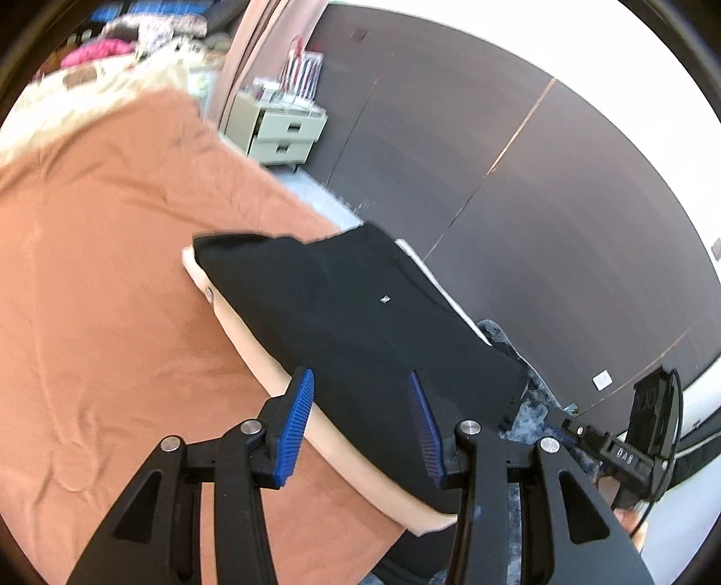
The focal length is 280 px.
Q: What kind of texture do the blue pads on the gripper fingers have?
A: Fine ridges
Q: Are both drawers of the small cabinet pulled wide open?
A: No, they look shut.
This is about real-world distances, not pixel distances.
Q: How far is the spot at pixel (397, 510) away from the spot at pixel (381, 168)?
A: 130.5 centimetres.
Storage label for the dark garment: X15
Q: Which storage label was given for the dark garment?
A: The dark garment's storage label is X15.
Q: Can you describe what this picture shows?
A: A two-fingered gripper with blue pads is held over dark and cream cloth items on an orange-brown covered surface, with a small pale drawer cabinet and grey panels in the background.
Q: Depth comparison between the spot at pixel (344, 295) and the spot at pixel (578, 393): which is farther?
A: The spot at pixel (578, 393).
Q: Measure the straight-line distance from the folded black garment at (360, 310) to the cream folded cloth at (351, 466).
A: 15.2 centimetres.
